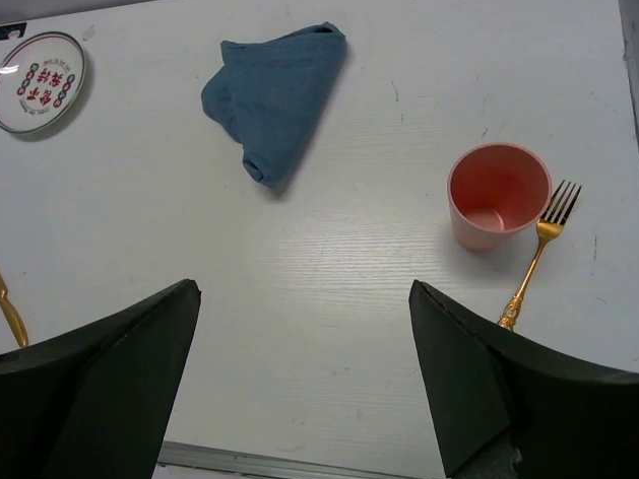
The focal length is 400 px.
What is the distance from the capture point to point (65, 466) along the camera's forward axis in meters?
0.075

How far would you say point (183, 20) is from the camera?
2.193ft

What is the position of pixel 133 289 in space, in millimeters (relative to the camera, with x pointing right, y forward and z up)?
(-264, 562, -72)

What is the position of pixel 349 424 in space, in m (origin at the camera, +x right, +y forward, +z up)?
(0.035, 0.450, -0.212)

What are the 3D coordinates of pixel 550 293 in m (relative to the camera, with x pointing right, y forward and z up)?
(0.254, 0.433, -0.060)

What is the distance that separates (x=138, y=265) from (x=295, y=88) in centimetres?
33.1

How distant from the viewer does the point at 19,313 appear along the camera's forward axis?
0.601 metres

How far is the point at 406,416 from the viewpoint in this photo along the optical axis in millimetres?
438

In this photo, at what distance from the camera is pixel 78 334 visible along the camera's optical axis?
91 mm

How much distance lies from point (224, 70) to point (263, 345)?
0.395 metres

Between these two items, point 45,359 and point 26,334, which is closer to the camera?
point 45,359

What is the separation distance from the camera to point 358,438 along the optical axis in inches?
17.49

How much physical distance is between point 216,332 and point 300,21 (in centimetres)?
47.5

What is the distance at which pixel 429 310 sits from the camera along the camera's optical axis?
12.6 centimetres

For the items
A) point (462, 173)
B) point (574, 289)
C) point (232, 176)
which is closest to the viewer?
point (462, 173)

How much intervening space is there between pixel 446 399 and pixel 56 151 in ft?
2.485

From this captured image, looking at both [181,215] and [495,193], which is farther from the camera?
[181,215]

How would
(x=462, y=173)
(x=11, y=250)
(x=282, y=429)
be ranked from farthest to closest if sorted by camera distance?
(x=11, y=250), (x=282, y=429), (x=462, y=173)

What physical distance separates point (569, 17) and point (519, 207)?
0.965ft

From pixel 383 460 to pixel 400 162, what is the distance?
0.354 metres

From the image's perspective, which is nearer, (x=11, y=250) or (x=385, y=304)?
(x=385, y=304)

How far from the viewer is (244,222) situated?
0.545 m

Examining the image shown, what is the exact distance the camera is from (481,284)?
0.453 m
